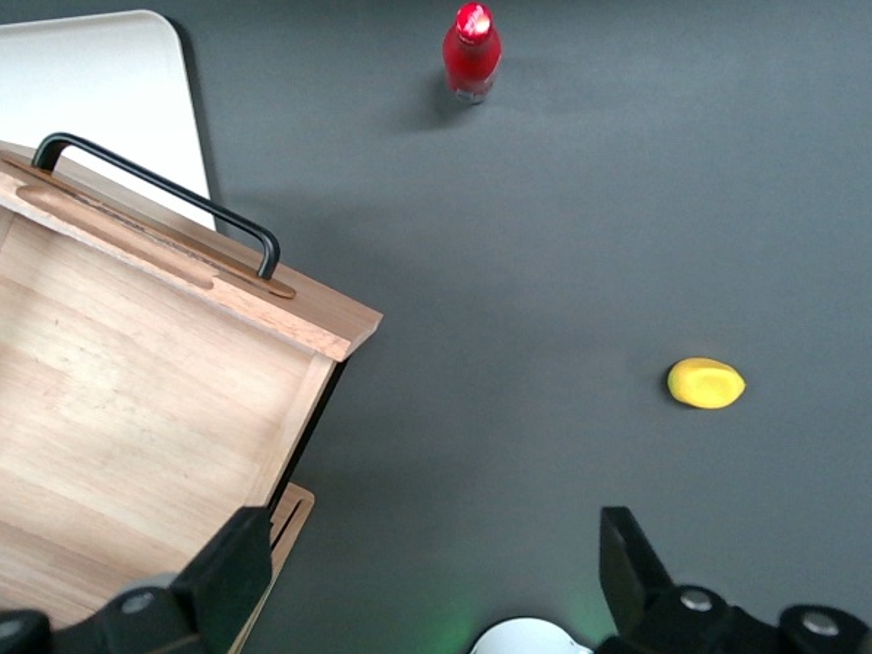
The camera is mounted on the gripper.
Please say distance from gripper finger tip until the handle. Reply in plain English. 0.368 meters from the fingertips.
